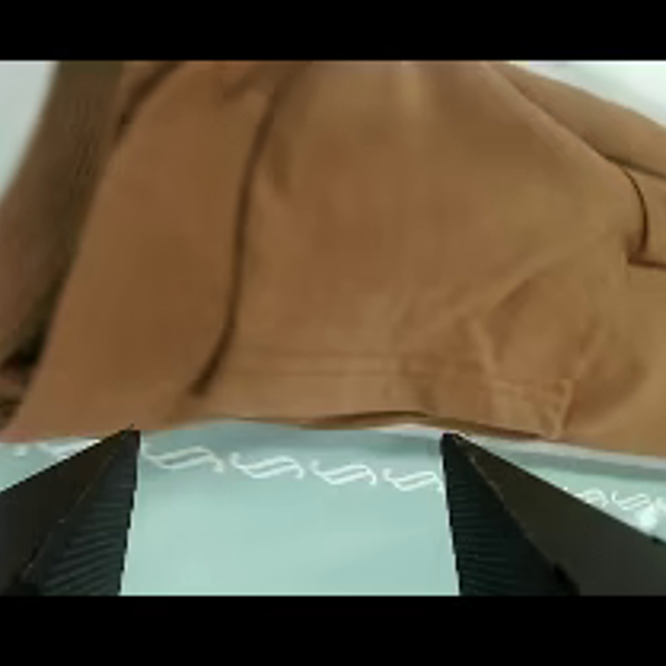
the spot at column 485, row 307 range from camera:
12.7 inches
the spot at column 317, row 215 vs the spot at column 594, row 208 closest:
the spot at column 317, row 215
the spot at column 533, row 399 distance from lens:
13.6 inches
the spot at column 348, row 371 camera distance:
11.6 inches
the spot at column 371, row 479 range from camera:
12.3 inches
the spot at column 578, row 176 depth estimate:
13.2 inches
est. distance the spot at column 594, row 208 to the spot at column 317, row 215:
5.4 inches
